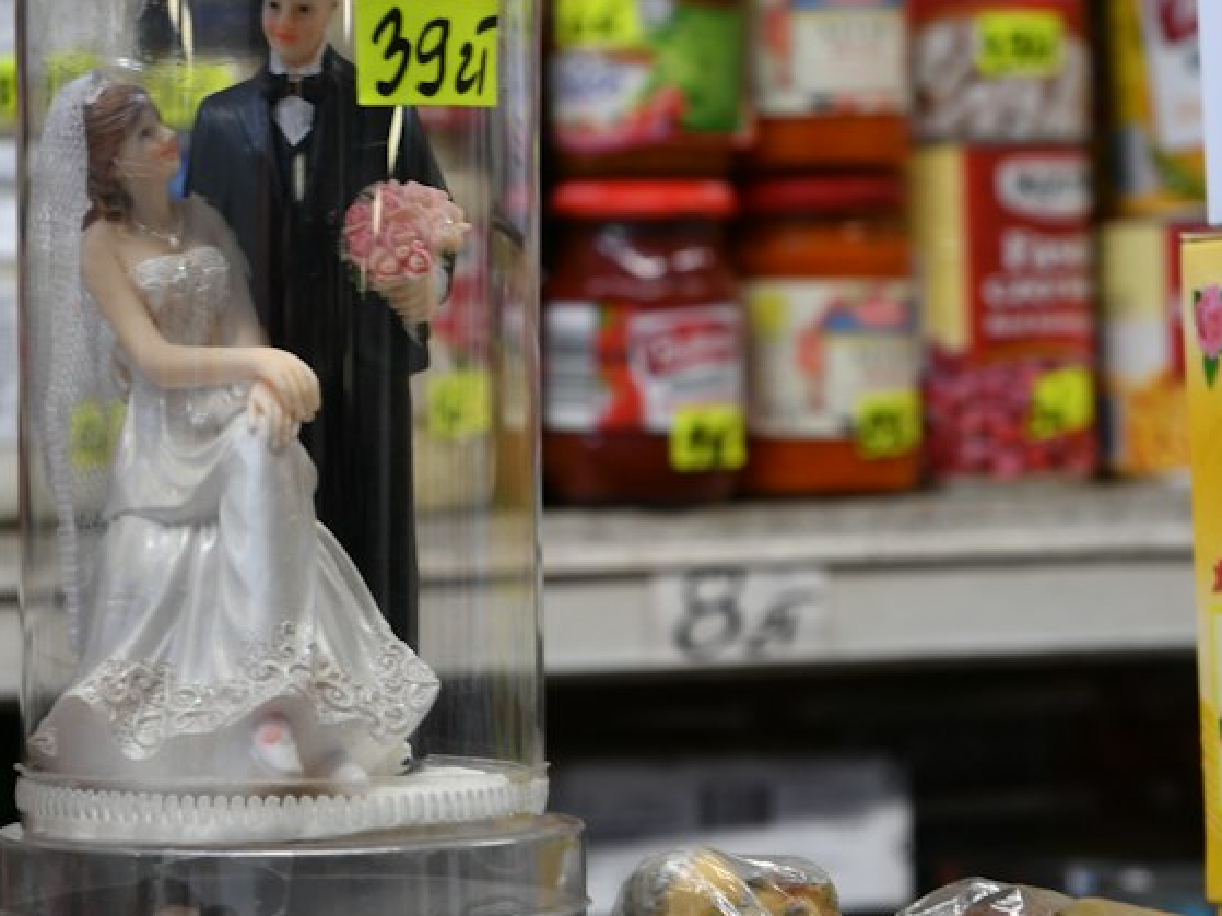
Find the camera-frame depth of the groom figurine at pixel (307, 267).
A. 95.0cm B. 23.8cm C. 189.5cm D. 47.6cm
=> A
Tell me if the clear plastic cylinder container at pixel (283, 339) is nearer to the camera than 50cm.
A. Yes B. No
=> B
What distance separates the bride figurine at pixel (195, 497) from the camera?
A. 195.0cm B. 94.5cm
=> B
